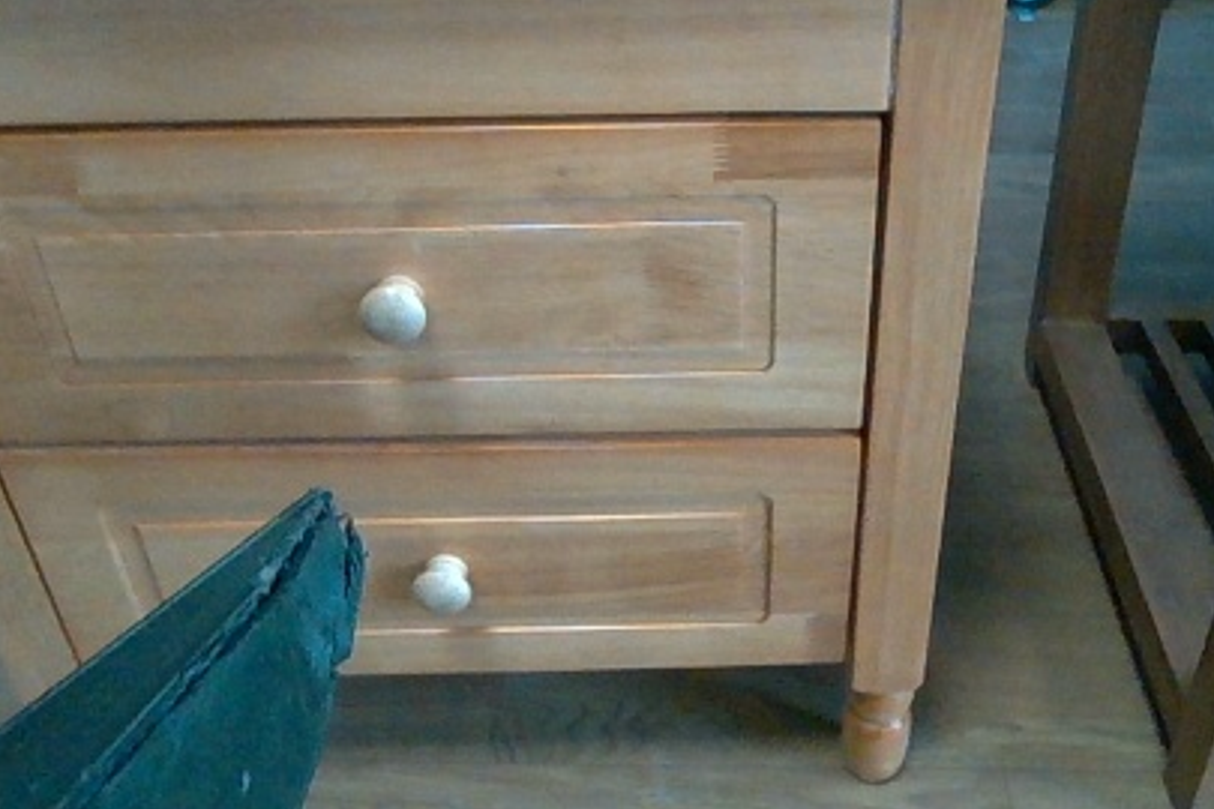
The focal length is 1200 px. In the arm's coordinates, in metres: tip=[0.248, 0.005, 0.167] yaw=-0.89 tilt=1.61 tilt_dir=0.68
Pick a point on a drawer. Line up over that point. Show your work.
Drawer: pixel (208, 286)
Spot straight below the gripper: below the picture
Gap right in the picture ≈ -0.209 m
Gap up in the picture ≈ 0.324 m
Picture right, in the arm's axes = (cos(yaw), sin(yaw)) = (cos(-0.89), sin(-0.89)) = (0.629, -0.777)
Picture up, in the arm's axes = (-sin(yaw), cos(yaw)) = (0.777, 0.629)
Move = gap right × picture right + gap up × picture up = -0.209 × (0.629, -0.777) + 0.324 × (0.777, 0.629) = (0.120, 0.366) m
Goal = tip + move = (0.248, 0.005) + (0.120, 0.366) = (0.368, 0.371) m
Distance to move = √(0.120² + 0.366²) = 0.385 m
Lined up before the move (within 0.02 m)? 0.385 ≥ 0.02, so no
